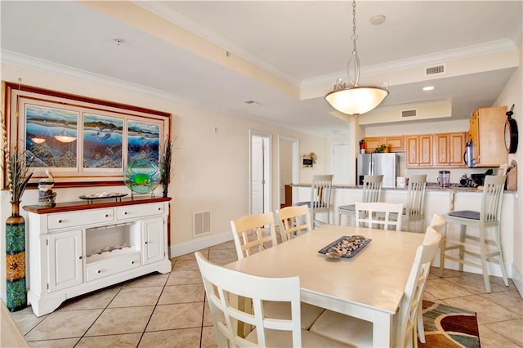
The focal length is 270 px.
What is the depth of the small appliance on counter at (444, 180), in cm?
540.2
